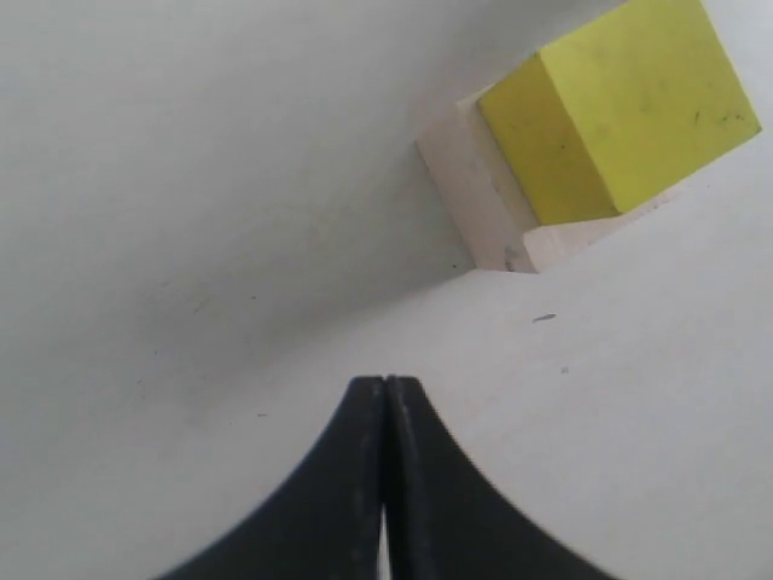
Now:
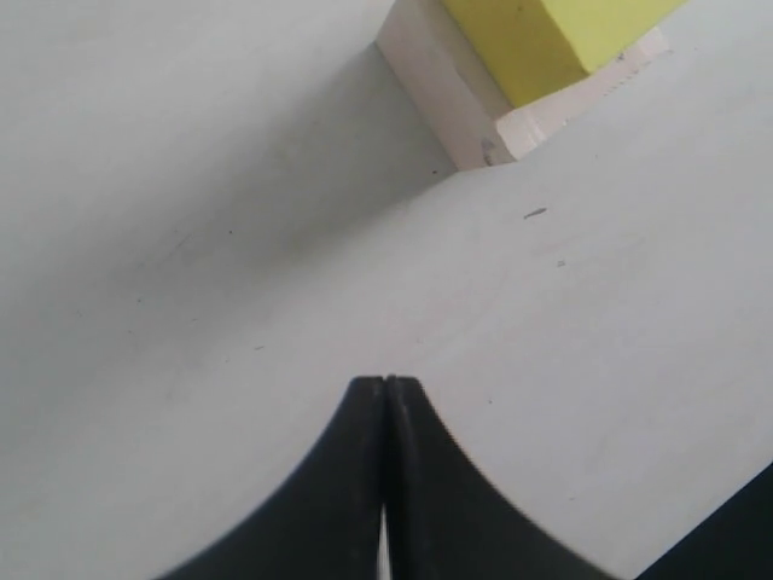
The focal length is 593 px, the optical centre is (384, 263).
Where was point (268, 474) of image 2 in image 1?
hidden
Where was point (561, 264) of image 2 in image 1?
[564, 370]
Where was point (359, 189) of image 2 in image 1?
[381, 272]
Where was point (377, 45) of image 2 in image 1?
[417, 144]
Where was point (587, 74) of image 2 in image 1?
[618, 213]
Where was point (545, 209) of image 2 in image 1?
[554, 315]
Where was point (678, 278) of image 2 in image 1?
[675, 399]
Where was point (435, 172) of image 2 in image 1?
[454, 266]
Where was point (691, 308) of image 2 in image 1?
[685, 431]
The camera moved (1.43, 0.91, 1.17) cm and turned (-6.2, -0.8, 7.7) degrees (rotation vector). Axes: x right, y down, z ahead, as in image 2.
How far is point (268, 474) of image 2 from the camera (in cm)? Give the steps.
Same point in image 1: hidden, so can't triangulate
Estimated depth ≈ 31.4 cm
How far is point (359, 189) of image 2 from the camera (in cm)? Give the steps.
Same point in image 1: (381, 272)
Lens distortion: small
Without the rotation = (381, 272) rotated by (6.2, 0.8, -7.7) degrees = (386, 208)
Parallax in x = 386 - 359 = 27 px
Pixels from centre = 386 - 384 = 2 px
Depth = (focal length * move right - pixels from centre * move ahead) / parallax = (593 * 1.43 - 2 * 1.17) / 27 = (847.99 - 2.34) / 27 = 845.65 / 27 = 31.3 cm
